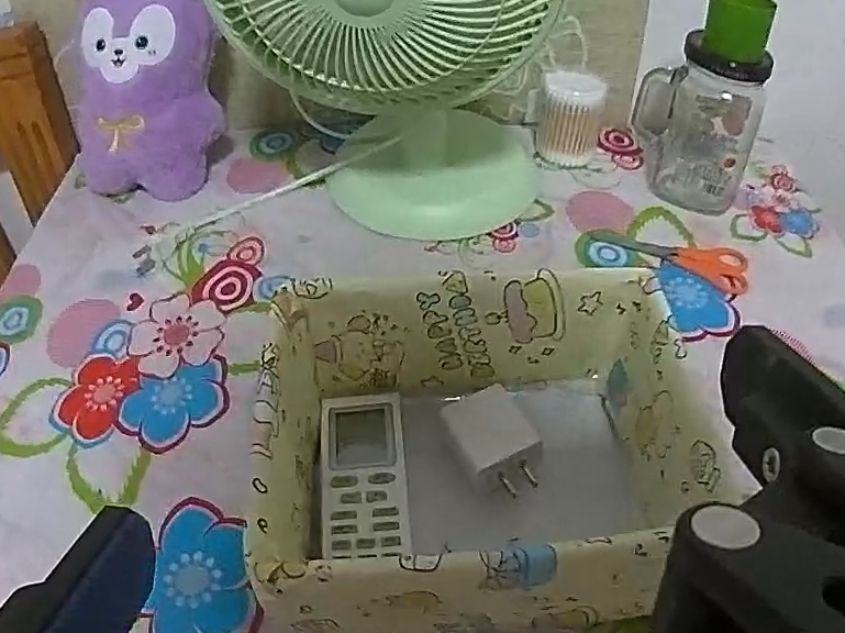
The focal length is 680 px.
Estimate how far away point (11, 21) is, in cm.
50.9
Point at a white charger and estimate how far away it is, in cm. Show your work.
Pixel: (490, 432)
Opposite edges: (473, 394), (513, 476)
Span in the image = √((513 - 473)² + (476 - 394)²) = 91 px
True span ≈ 4.9 cm
Distance from the camera = focal length × true span / span in the image = 680 × 4.9 / 91 = 36.6 cm
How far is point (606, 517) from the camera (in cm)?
34.1
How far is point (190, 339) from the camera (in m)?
0.436
